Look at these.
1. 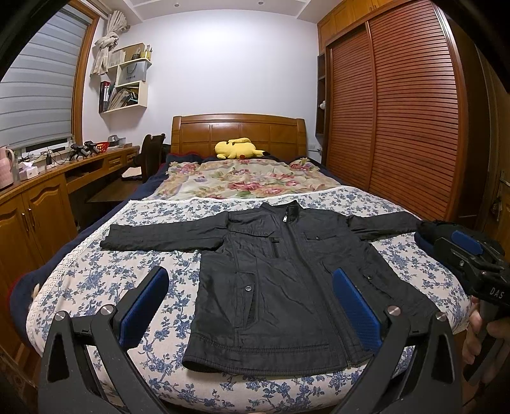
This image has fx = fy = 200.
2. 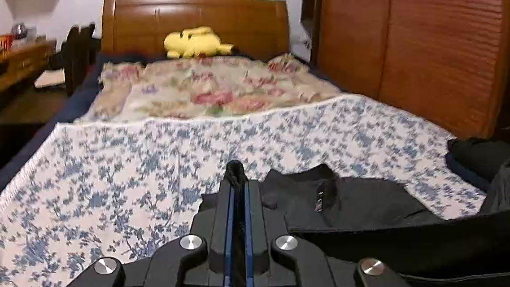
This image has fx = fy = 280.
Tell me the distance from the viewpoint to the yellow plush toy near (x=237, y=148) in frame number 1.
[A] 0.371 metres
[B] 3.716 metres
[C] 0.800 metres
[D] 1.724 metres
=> D
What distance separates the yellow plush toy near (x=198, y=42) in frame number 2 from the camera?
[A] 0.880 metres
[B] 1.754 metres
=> B
